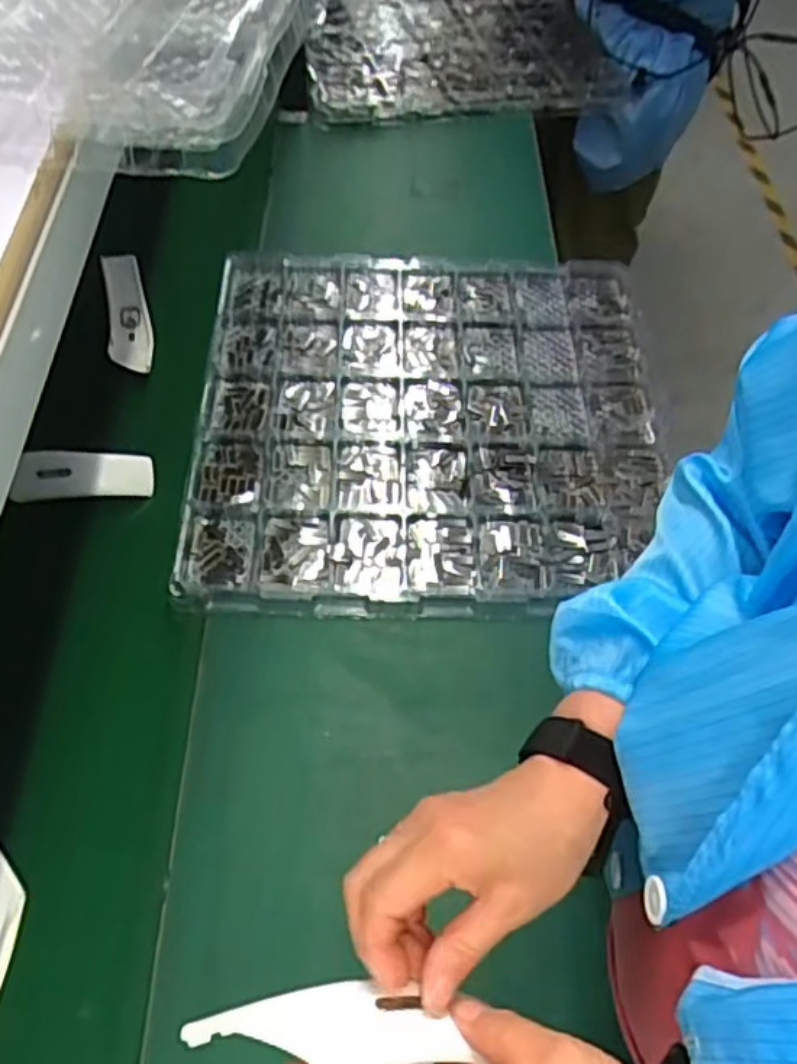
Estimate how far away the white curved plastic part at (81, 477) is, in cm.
82.8
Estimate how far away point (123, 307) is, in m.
0.952
